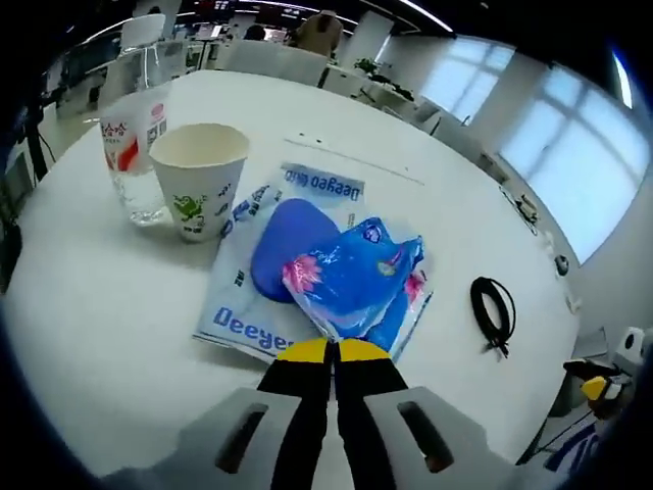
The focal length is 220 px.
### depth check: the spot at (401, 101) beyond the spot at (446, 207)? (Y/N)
Y

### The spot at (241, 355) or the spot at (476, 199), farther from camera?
the spot at (476, 199)

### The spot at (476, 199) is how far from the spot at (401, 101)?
290.5 cm

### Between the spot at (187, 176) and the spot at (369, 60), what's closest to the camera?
the spot at (187, 176)

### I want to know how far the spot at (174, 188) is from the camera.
10.7 cm

